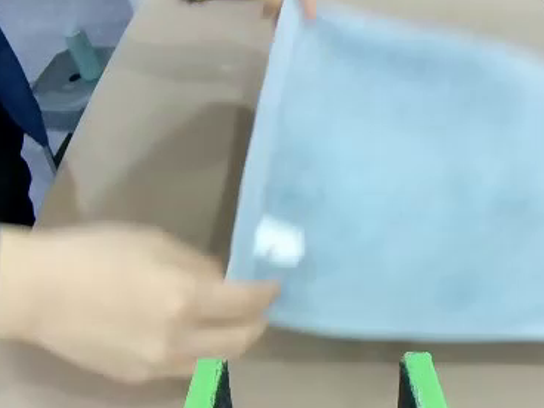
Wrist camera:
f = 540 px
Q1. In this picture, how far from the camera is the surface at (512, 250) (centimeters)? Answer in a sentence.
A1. From where the picture was taken, the surface at (512, 250) is about 39.1 cm away.

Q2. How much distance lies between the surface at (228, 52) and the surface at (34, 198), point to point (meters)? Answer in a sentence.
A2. Going straight from the surface at (228, 52) to the surface at (34, 198) covers 1.362 m.

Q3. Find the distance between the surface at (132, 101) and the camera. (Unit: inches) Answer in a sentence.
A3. The depth of the surface at (132, 101) is 24.8 in.

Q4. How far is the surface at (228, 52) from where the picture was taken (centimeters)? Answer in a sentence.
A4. In camera coordinates, the surface at (228, 52) has a depth of 66.0 cm.

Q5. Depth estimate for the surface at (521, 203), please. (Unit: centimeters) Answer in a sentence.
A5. The surface at (521, 203) is at a depth of 41.4 cm.

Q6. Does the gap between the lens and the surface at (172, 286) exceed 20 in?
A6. no

